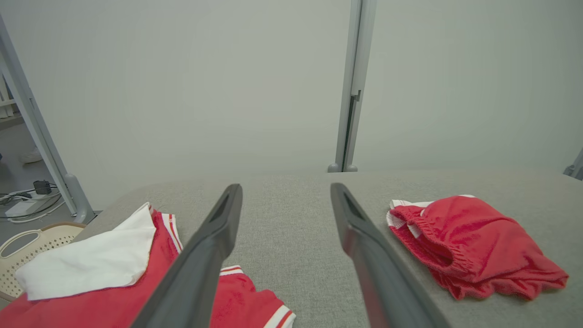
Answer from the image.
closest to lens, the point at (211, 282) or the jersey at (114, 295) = point at (211, 282)
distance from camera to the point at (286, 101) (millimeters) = 721
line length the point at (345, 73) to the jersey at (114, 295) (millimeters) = 733
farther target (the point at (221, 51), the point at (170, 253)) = point at (221, 51)
